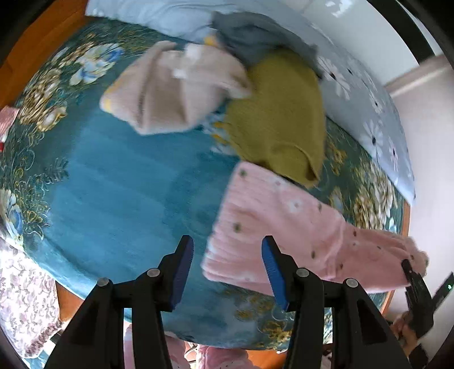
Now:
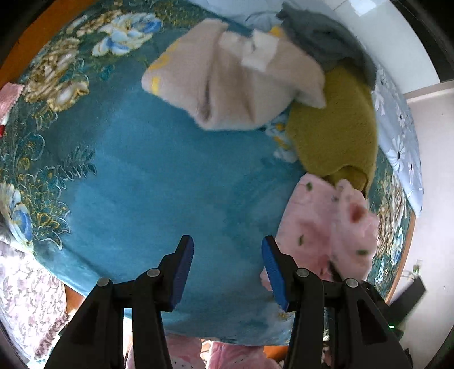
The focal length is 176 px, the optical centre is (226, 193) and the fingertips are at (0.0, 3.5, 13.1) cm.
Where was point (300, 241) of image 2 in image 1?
[236, 228]
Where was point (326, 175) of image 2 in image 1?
[260, 160]
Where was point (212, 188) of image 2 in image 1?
[152, 183]
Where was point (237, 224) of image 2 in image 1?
[177, 215]
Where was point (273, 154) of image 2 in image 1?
[211, 149]
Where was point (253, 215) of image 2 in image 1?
[193, 206]
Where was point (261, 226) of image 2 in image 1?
[201, 217]
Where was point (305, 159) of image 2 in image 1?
[238, 148]
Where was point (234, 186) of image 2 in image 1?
[172, 181]
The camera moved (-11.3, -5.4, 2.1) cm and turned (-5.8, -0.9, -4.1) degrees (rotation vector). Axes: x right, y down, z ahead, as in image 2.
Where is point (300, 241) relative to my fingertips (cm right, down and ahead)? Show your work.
In image 1: (236, 228)
Lens distortion: too large to triangulate
Depth: about 26.5 cm
Right of the camera: about 12.3 cm
Down from the camera: about 7.9 cm
From the fingertips = (right, down, depth) - fingertips = (12.3, 7.9, 26.5) - (0.0, 3.5, 13.1) = (12.3, 4.4, 13.4) cm
Would closing now pinch that exact spot? no
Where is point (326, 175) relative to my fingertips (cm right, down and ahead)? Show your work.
In image 1: (260, 160)
Lens distortion: too large to triangulate
Depth: about 28.9 cm
Right of the camera: about 18.7 cm
Down from the camera: about -3.3 cm
From the fingertips = (right, down, depth) - fingertips = (18.7, -3.3, 28.9) - (0.0, 3.5, 13.1) = (18.7, -6.8, 15.8) cm
Would closing now pinch that exact spot? no
